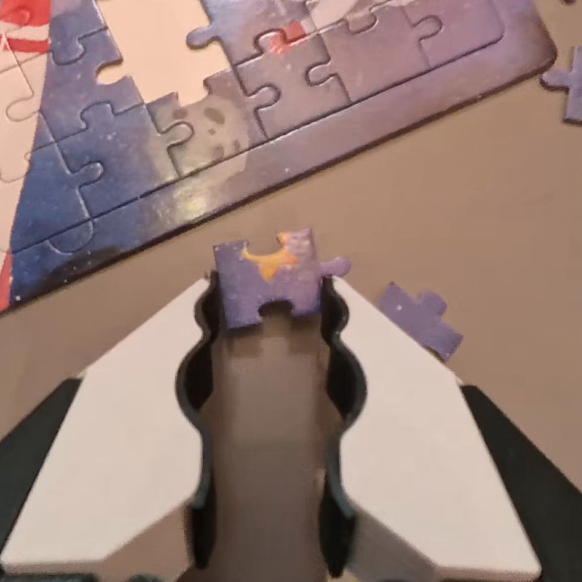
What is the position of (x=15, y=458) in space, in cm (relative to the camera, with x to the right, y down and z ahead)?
(-4.3, 2.6, 7.4)

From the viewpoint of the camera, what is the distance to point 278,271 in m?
0.155

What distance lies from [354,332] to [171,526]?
0.057m

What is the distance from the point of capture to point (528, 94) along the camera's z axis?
184 millimetres

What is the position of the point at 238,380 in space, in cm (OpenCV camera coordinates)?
(-1.8, 3.0, 16.1)

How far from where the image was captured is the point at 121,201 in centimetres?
16.2

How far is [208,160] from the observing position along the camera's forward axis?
166 millimetres

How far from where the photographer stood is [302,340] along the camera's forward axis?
0.164 meters

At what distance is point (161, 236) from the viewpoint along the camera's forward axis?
163 millimetres

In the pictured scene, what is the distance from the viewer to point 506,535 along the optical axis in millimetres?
65

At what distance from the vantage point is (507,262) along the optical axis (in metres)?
0.176

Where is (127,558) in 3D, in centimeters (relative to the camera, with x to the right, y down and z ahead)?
(-2.1, 3.5, 6.1)

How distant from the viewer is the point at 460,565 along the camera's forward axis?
0.062 metres
